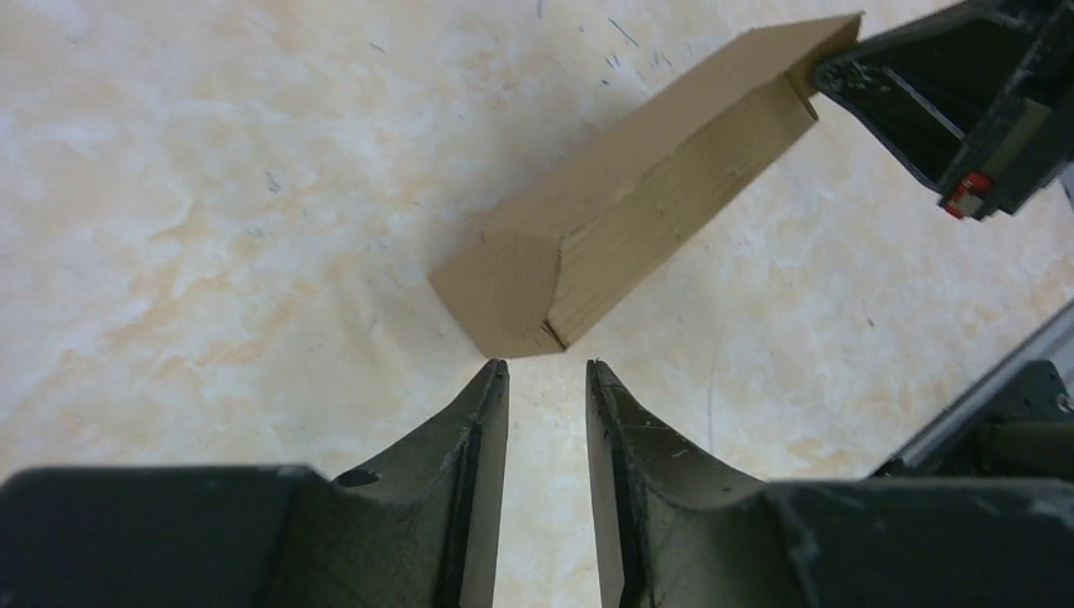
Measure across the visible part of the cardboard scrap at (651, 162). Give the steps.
Physical size ≈ 5.7 cm
Opposite edges: (617, 124), (705, 222)
Apparent size = √((705 − 617)² + (222 − 124)²) = 132 px
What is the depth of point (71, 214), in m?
0.228
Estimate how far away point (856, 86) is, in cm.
23.1
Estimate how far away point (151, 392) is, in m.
0.230
